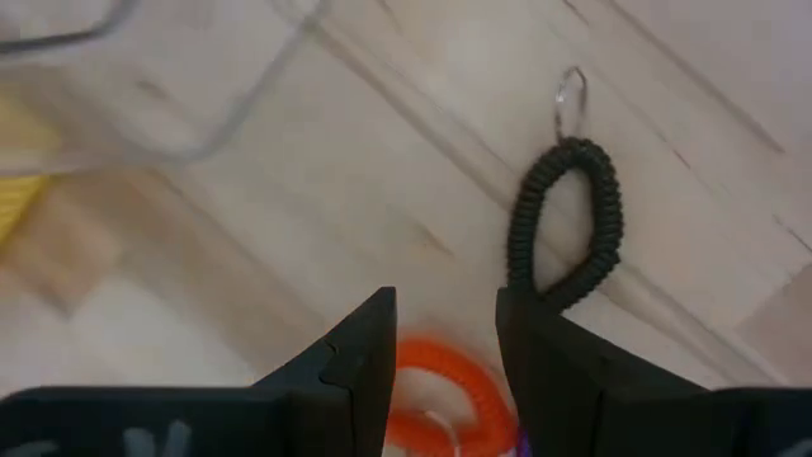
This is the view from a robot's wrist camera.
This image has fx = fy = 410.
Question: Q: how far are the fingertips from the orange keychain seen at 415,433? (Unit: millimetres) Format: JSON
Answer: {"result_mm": 71}

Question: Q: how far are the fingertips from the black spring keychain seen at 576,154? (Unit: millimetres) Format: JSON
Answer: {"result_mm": 67}

